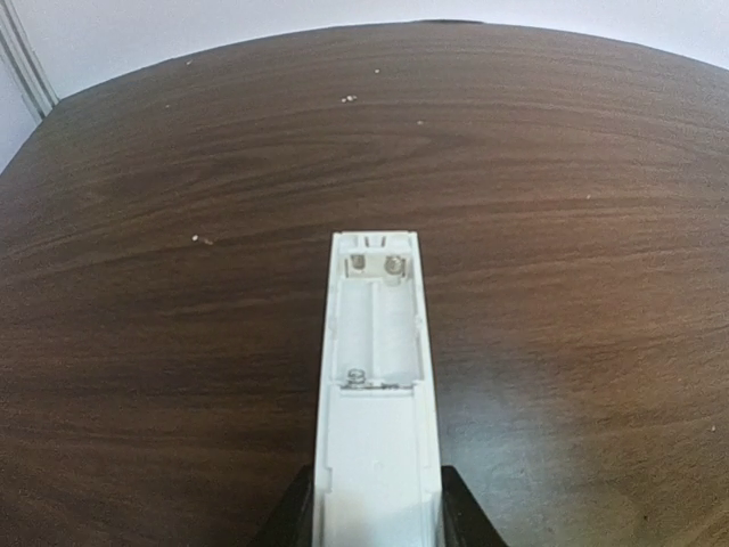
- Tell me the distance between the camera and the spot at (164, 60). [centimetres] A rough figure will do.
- ~35 centimeters
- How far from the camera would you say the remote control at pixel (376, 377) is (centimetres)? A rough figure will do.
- ~10 centimeters
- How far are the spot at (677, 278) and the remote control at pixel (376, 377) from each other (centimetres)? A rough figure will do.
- ~16 centimeters
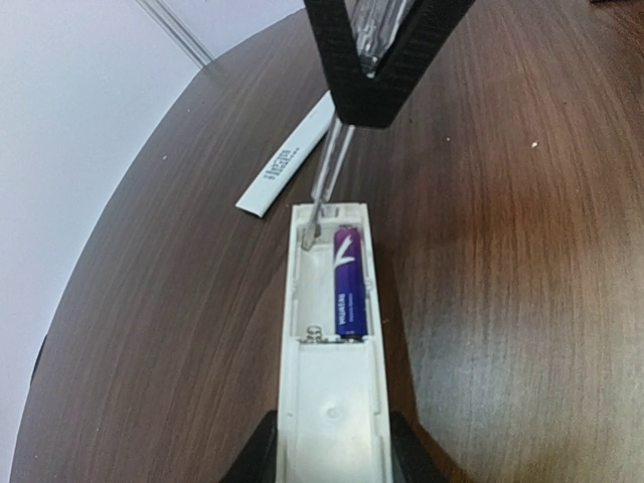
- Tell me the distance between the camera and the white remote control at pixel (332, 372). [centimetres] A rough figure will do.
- ~9 centimeters
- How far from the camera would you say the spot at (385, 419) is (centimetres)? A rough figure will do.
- ~8 centimeters
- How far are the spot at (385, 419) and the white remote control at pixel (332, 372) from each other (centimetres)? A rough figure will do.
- ~2 centimeters
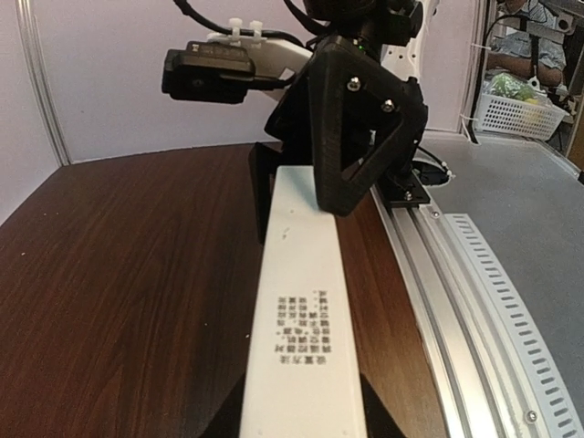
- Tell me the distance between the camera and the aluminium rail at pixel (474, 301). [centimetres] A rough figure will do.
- ~27 centimeters
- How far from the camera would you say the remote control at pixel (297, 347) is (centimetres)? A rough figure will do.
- ~8 centimeters
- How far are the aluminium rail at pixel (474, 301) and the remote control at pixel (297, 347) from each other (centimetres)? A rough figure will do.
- ~27 centimeters
